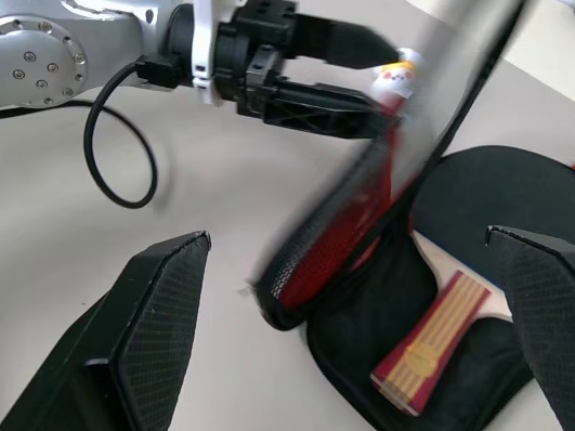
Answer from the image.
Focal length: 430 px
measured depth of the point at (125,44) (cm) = 24.2
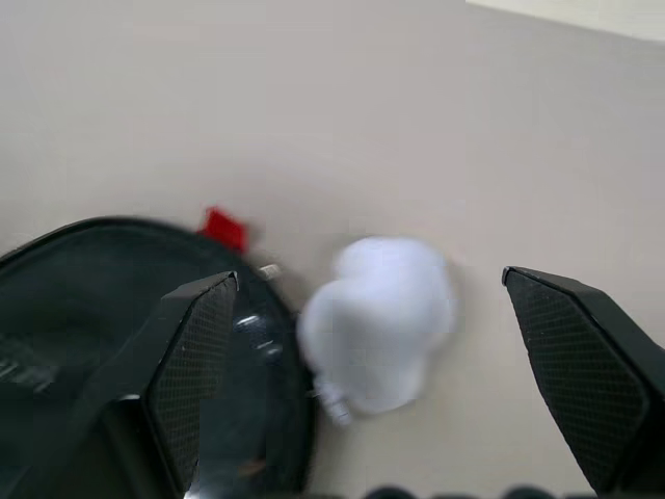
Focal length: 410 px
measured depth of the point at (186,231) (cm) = 21.0
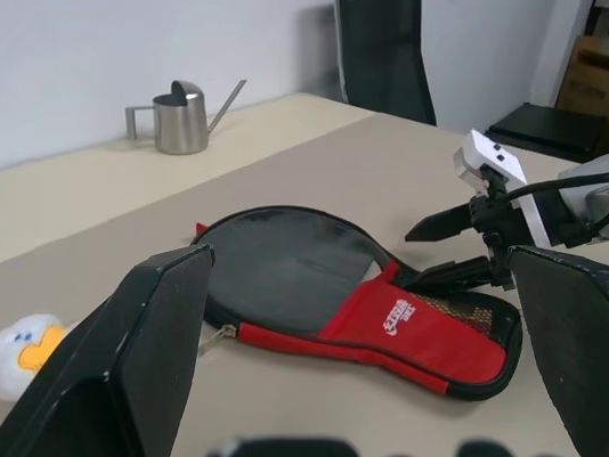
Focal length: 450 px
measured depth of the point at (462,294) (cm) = 35.9
